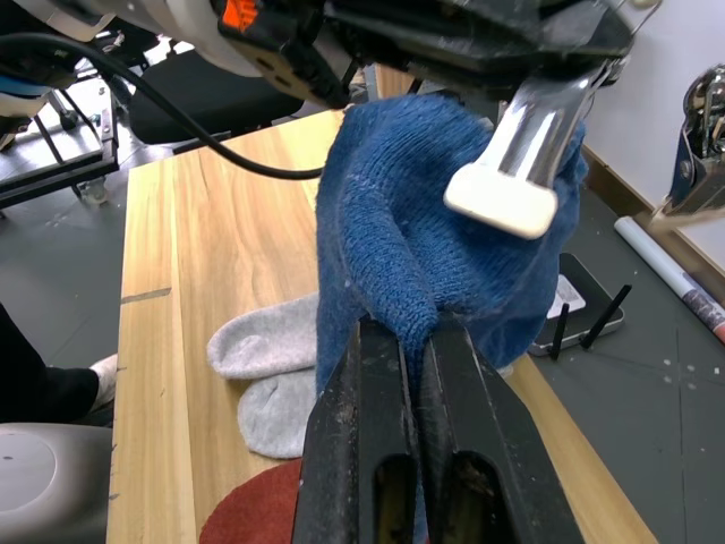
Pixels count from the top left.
**Question:** Which would the camera see as farther away: the spot at (432, 269) or the spot at (308, 85)?
**Answer:** the spot at (308, 85)

**Question:** In this picture, how far from the camera is the spot at (283, 357) (cm)?
**Answer:** 32.4 centimetres

**Question:** Which has the larger depth value, the spot at (144, 375) or the spot at (501, 261)?
**Answer:** the spot at (144, 375)

**Question:** Distance of the spot at (543, 36) from the lens (cm)?
**Answer:** 8.9 centimetres

